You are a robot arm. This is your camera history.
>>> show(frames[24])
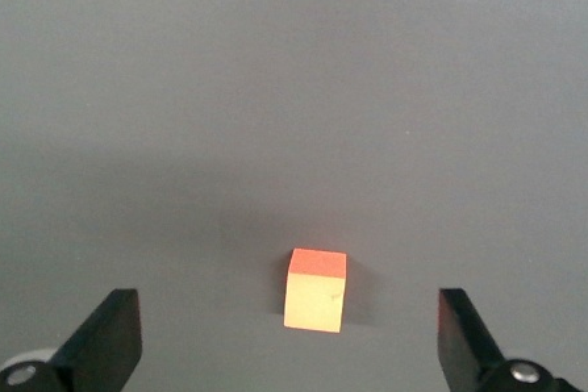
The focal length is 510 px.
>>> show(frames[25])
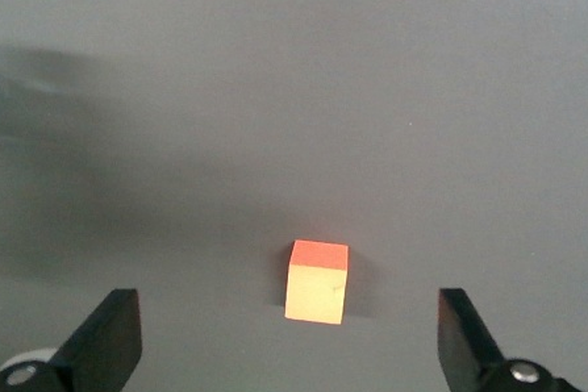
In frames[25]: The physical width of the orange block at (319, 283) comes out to 6 centimetres.
